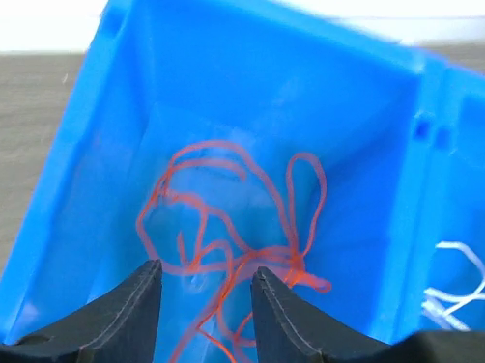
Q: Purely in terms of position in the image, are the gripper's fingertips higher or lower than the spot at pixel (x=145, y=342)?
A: The gripper's fingertips are higher in the image.
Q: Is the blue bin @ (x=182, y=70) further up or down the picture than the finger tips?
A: In the picture, the blue bin @ (x=182, y=70) appears further up.
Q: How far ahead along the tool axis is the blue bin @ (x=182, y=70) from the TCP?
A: The blue bin @ (x=182, y=70): 123 mm.
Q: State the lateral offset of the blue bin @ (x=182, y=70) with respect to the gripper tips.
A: 15 mm to the left.
